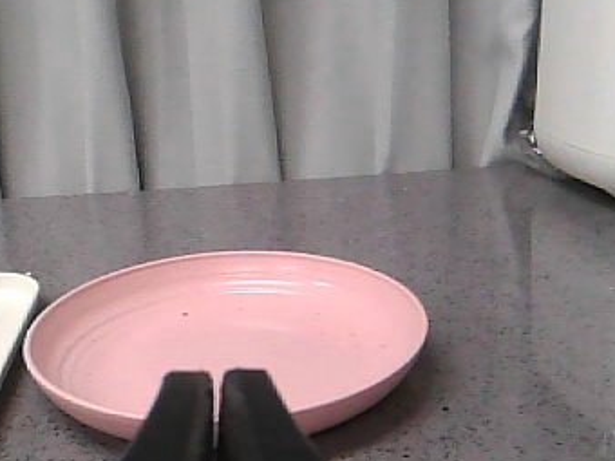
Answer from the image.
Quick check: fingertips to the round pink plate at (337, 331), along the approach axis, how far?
0.322 m

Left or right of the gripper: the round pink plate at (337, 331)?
right

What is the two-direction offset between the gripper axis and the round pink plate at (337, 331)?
0.067 m right, 0.160 m down

